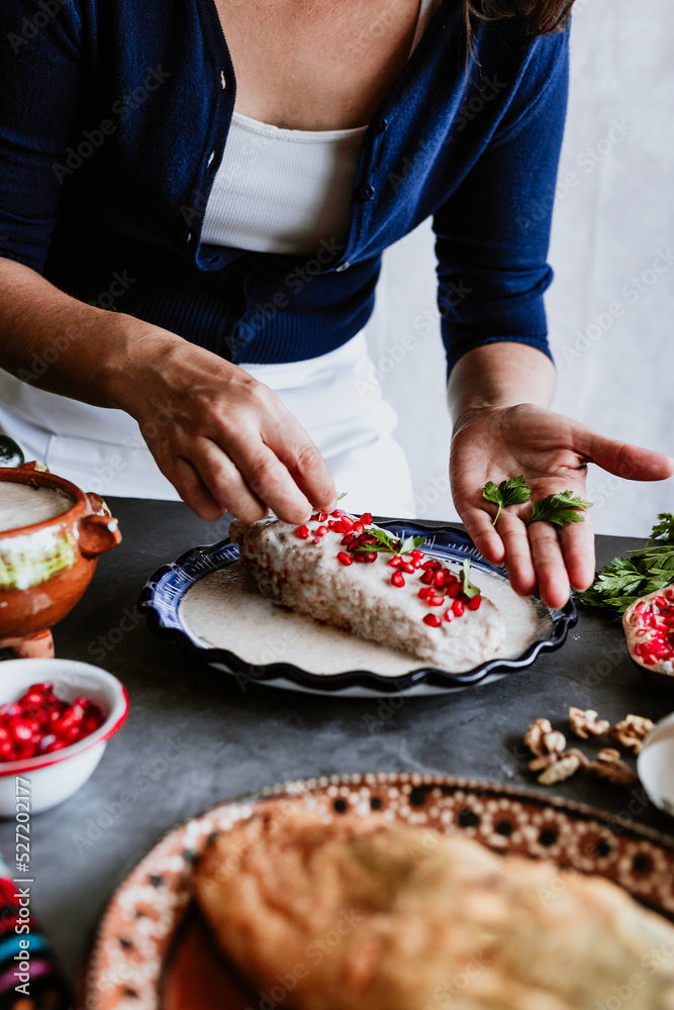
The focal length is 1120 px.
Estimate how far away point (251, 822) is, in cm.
59.8
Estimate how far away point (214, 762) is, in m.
0.70
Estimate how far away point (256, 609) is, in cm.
84.9
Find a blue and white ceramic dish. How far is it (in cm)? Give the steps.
Pixel: (346, 681)
Edges: (142, 608), (564, 638)
Size in pixels = √((564 - 142)² + (638 - 608)²) = 423 px
Real size ≈ 29.0 cm
Depth = focal length × real size / size in pixels = 1120 × 29.0 / 423 = 76.8 cm
